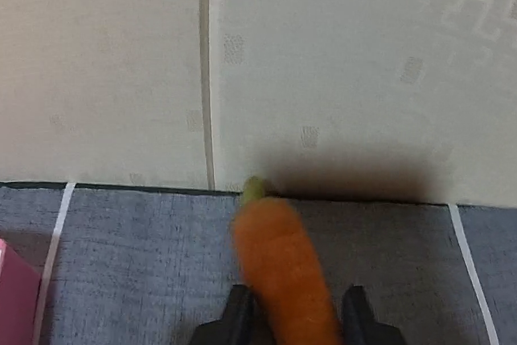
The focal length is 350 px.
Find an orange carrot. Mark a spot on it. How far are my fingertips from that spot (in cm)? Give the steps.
Where the fingertips would meet: pixel (294, 294), depth ≈ 13.1 cm
Orange carrot: pixel (278, 259), depth ≈ 11.7 cm
Forward = object depth - fingertip depth = 11.7 - 13.1 = -1.4 cm
Right of the fingertips ≈ -0.6 cm
Down from the fingertips ≈ -1.6 cm
Total distance = √(forward² + right² + down²) = √((-1.4)² + (-0.6)² + (-1.6)²) = 2.2 cm
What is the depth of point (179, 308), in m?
0.128
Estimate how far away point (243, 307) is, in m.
0.103
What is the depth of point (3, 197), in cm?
14.0
